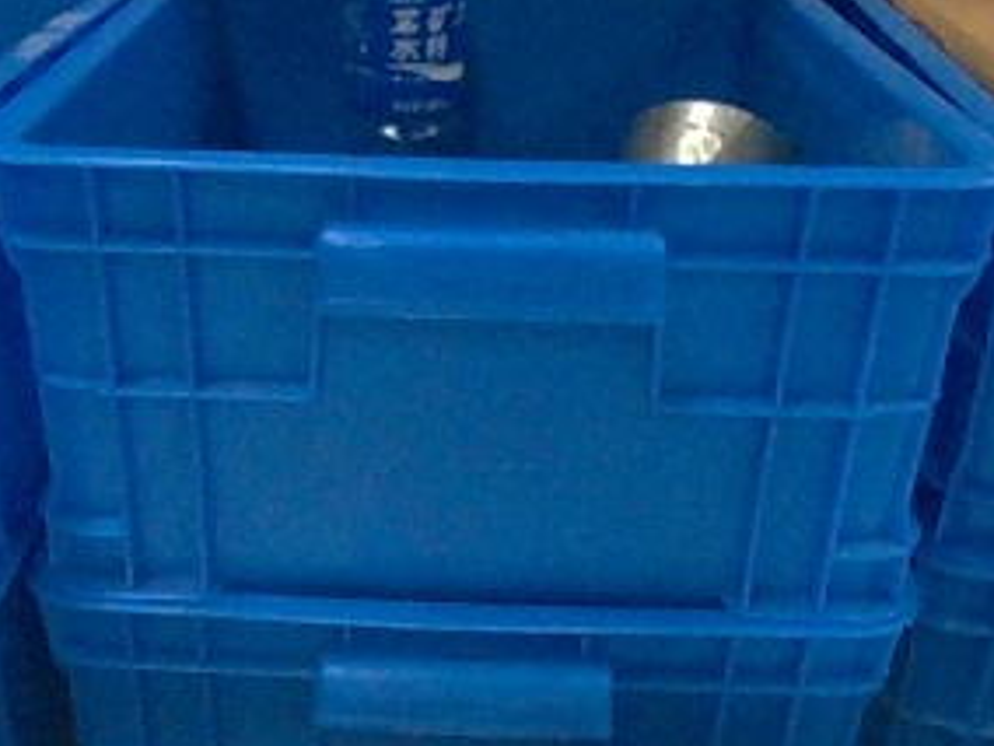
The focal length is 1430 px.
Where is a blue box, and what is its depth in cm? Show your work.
Position in the image: (537, 369)
Opposite edges: (15, 258), (967, 286)
Apparent size = √((967 - 15)² + (286 - 258)²) = 952 px
Real size ≈ 29.1 cm
Distance = focal length · real size / apparent size = 1430 · 29.1 / 952 = 43.7 cm
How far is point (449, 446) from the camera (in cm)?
46.2
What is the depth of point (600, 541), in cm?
48.2
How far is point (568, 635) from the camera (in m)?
0.490
